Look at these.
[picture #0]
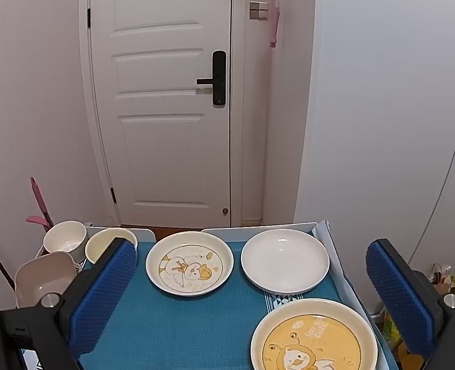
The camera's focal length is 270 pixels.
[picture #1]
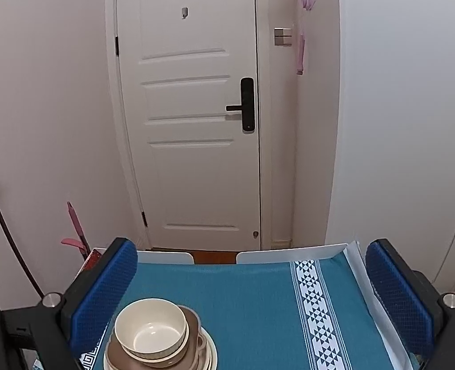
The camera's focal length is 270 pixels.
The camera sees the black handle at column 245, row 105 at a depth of 56.5 inches.
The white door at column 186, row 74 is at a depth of 54.8 inches.
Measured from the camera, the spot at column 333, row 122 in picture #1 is 26.3 inches away.
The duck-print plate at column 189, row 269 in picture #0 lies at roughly 22.4 inches from the camera.
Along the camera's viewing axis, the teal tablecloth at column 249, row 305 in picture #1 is 21.7 inches out.
